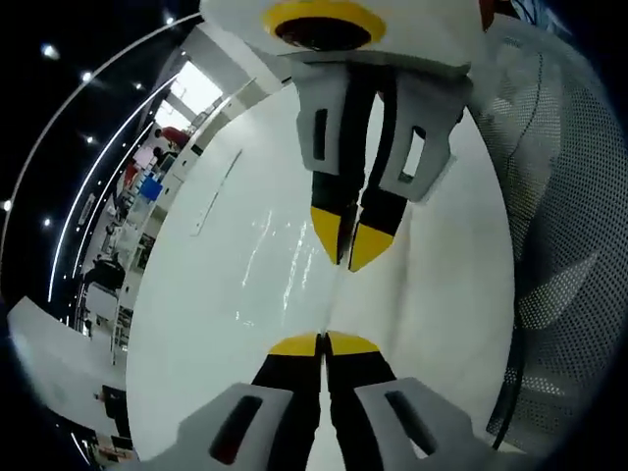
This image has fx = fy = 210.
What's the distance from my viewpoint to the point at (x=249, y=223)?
roughly 13.6in
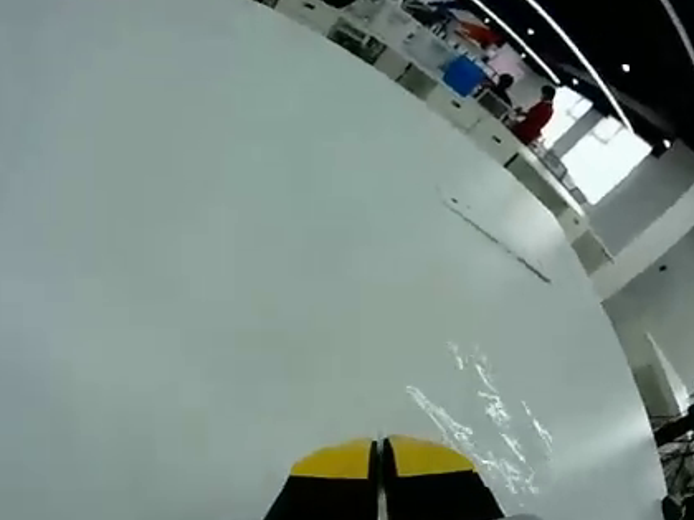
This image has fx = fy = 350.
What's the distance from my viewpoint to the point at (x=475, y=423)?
roughly 9.7in
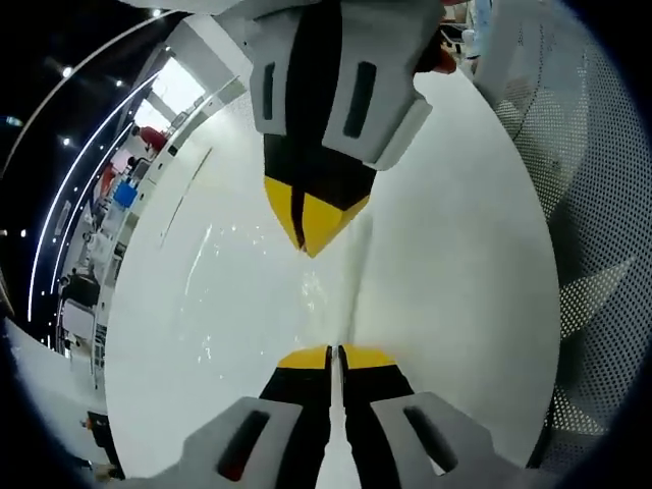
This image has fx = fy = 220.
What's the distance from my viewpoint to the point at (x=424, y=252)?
roughly 5.5in
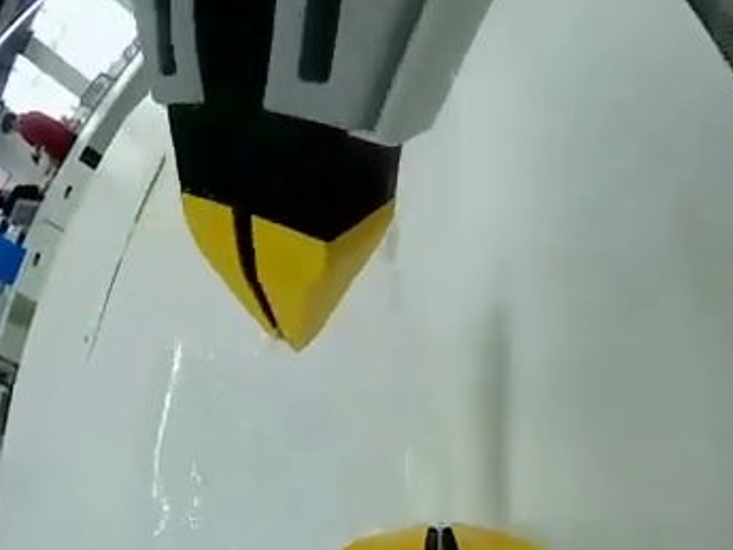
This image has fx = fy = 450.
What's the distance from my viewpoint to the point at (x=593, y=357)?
roughly 5.5in
